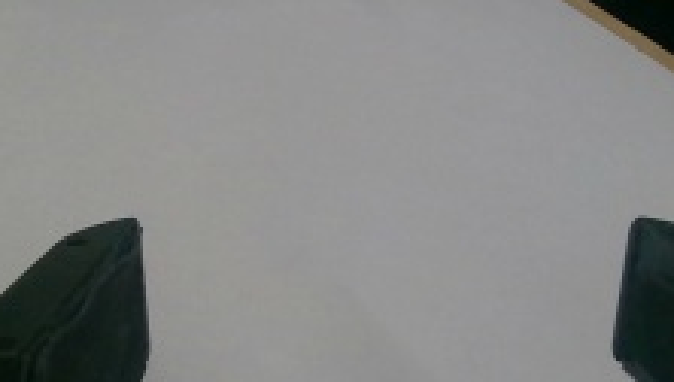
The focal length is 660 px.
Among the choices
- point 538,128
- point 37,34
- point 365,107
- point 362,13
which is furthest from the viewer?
point 362,13

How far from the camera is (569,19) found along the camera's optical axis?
449 millimetres

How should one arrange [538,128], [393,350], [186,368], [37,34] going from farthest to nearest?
[538,128]
[37,34]
[393,350]
[186,368]

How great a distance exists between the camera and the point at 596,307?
0.233m

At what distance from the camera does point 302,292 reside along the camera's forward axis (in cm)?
19.8

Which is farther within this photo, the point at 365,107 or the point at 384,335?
the point at 365,107

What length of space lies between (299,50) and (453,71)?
84mm

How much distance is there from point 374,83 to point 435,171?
6.1 centimetres

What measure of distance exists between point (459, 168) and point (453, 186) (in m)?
0.015

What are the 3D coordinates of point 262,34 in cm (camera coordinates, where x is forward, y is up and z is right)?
(30.9, 7.2, -3.5)

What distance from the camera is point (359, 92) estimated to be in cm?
29.6

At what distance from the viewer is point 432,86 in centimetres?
32.1

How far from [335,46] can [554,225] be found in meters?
0.134

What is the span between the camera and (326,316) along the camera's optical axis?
0.193 metres

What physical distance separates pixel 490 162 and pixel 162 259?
0.153 m

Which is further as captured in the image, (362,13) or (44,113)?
(362,13)

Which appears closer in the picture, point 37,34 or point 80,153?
point 80,153

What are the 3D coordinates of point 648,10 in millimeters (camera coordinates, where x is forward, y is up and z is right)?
(1559, 419, 724)

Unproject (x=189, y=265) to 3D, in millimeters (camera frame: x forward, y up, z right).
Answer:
(193, -22, -43)

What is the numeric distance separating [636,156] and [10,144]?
0.280 m

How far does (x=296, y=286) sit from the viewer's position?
7.83 inches

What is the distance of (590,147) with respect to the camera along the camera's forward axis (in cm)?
32.3

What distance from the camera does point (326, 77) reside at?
0.976 ft
